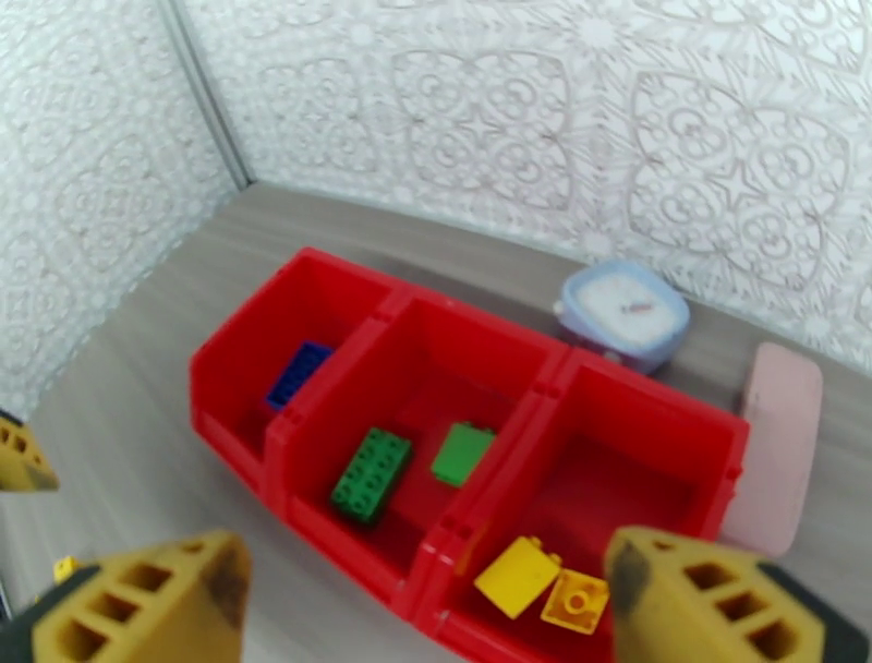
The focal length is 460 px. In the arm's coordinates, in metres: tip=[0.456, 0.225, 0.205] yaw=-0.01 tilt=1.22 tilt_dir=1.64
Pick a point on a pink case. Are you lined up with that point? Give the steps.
Pink case: pixel (783, 401)
Where the gripper would land, going straight down: (503, 626)
Error right in the picture ~ 0.218 m
Error up in the picture ~ 0.105 m
Picture right, in the arm's axes = (cos(yaw), sin(yaw)) = (cos(-0.01), sin(-0.01)) = (1.000, -0.010)
Picture up, in the arm's axes = (-sin(yaw), cos(yaw)) = (0.010, 1.000)
Move = error right * picture right + error up * picture up = 0.218 * (1.000, -0.010) + 0.105 * (0.010, 1.000) = (0.219, 0.103) m
Target = tip + move = (0.456, 0.225) + (0.219, 0.103) = (0.675, 0.328) m
Length of the move = sqrt(0.219**2 + 0.103**2) = 0.242 m
Lined up (within 0.02 m)? 0.242 >= 0.02, so no
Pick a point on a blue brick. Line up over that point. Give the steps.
Blue brick: pixel (301, 360)
Where the gripper would land, going straight down: (503, 626)
Error right in the picture ~ -0.149 m
Error up in the picture ~ 0.210 m
Picture right, in the arm's axes = (cos(yaw), sin(yaw)) = (cos(-0.01), sin(-0.01)) = (1.000, -0.010)
Picture up, in the arm's axes = (-sin(yaw), cos(yaw)) = (0.010, 1.000)
Move = error right * picture right + error up * picture up = -0.149 * (1.000, -0.010) + 0.210 * (0.010, 1.000) = (-0.147, 0.211) m
Target = tip + move = (0.456, 0.225) + (-0.147, 0.211) = (0.309, 0.436) m
Length of the move = sqrt((-0.147)**2 + 0.211**2) = 0.257 m
Lined up already (within 0.02 m)? 0.257 >= 0.02, so no
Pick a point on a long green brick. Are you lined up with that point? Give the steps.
Long green brick: pixel (367, 482)
Where the gripper would land, going straight down: (503, 626)
Error right in the picture ~ -0.081 m
Error up in the picture ~ 0.097 m
Picture right, in the arm's axes = (cos(yaw), sin(yaw)) = (cos(-0.01), sin(-0.01)) = (1.000, -0.010)
Picture up, in the arm's axes = (-sin(yaw), cos(yaw)) = (0.010, 1.000)
Move = error right * picture right + error up * picture up = -0.081 * (1.000, -0.010) + 0.097 * (0.010, 1.000) = (-0.080, 0.098) m
Target = tip + move = (0.456, 0.225) + (-0.080, 0.098) = (0.376, 0.323) m
Length of the move = sqrt((-0.080)**2 + 0.098**2) = 0.127 m
Lined up (within 0.02 m)? 0.127 >= 0.02, so no
